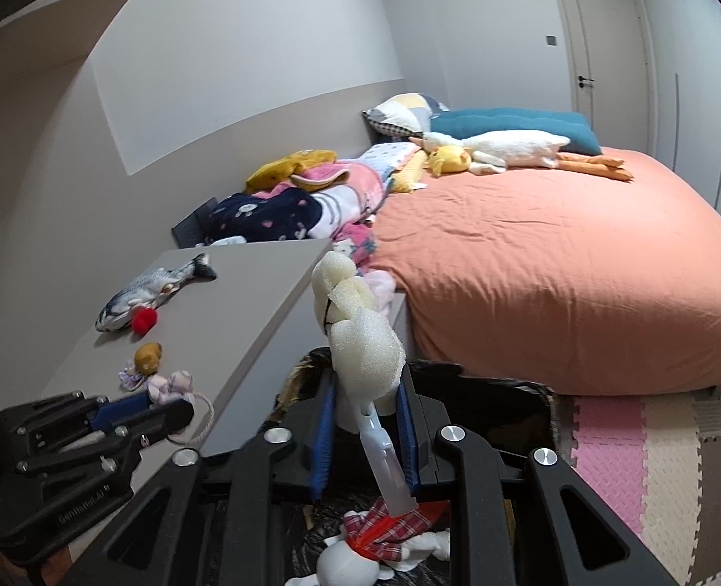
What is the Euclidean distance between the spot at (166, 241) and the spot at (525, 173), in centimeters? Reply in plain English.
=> The distance is about 140.2 cm.
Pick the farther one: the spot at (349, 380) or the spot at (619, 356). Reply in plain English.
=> The spot at (619, 356) is farther.
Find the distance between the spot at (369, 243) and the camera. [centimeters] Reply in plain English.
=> 83.2 cm, roughly.
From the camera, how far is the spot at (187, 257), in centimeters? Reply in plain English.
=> Approximately 56.9 cm.
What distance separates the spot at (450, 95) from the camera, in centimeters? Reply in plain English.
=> It's 222.8 cm away.
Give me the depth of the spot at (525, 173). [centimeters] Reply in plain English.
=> The spot at (525, 173) sits about 117.5 cm away.
